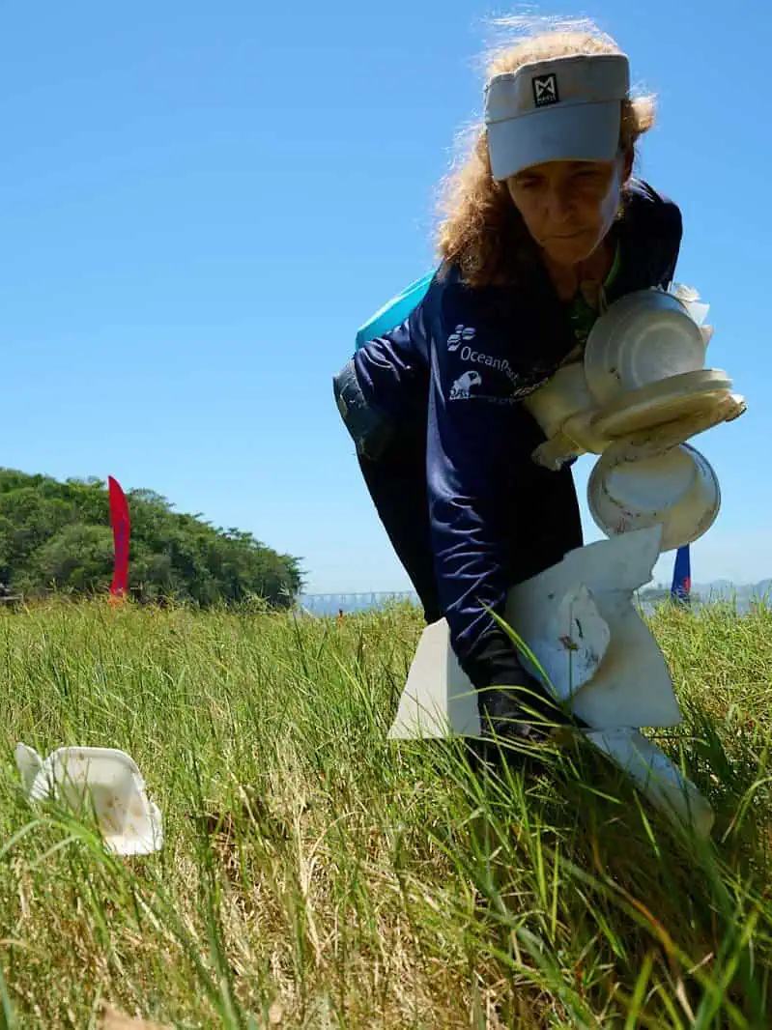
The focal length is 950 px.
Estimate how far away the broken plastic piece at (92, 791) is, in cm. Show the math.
Opposite edges: (16, 744), (162, 841)
Actual span ≈ 31.3 cm
Span in the image = √((162 − 16)² + (841 − 744)²) = 175 px
Distance from the camera = focal length × actual span / span in the image = 950 × 31.3 / 175 = 169.9 cm
